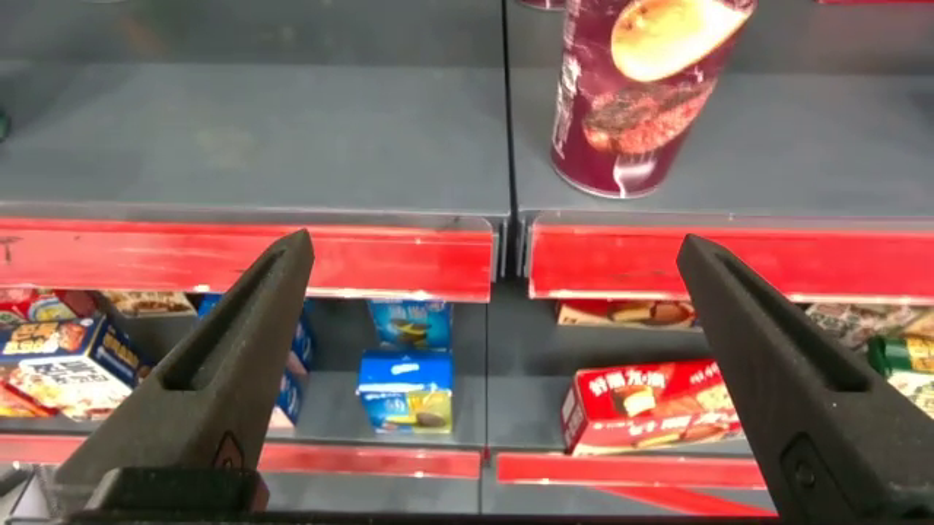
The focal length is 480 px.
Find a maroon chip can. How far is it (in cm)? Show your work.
Pixel: (642, 88)
Edges: (557, 86), (707, 101)
Span in pixels = sqrt((707 - 557)^2 + (101 - 86)^2) = 151 px
Actual span ≈ 6.7 cm
Depth = focal length * actual span / span in pixels = 480 * 6.7 / 151 = 21.3 cm
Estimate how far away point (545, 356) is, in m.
0.642
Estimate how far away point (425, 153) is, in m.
0.280
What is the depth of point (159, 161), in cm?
27.9
